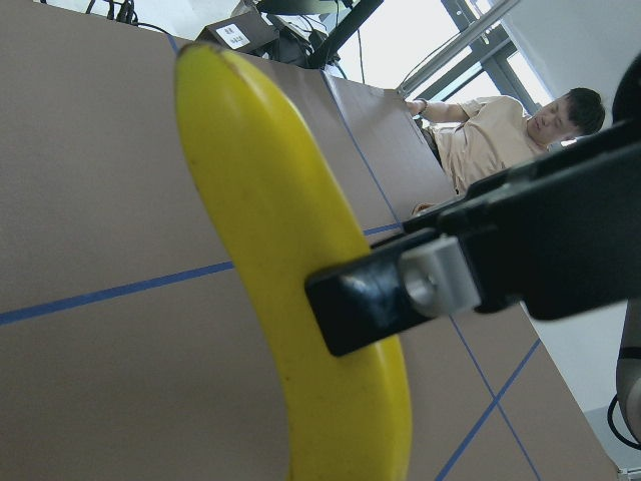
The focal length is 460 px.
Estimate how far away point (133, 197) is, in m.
0.55
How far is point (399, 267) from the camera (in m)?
0.12
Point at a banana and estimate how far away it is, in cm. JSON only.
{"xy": [278, 210], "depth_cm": 13.6}
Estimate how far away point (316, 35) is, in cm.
134.7
